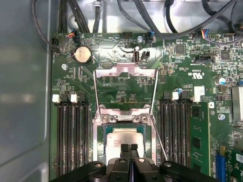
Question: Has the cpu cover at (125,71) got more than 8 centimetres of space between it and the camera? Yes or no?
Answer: Yes

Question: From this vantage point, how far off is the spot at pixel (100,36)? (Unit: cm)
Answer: 19.1 centimetres

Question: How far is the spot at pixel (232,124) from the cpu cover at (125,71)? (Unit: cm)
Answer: 14.8 centimetres

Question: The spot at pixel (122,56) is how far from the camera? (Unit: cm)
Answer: 18.9 centimetres

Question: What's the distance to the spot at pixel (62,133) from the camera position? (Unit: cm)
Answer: 17.9 centimetres

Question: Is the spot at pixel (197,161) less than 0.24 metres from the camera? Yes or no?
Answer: Yes

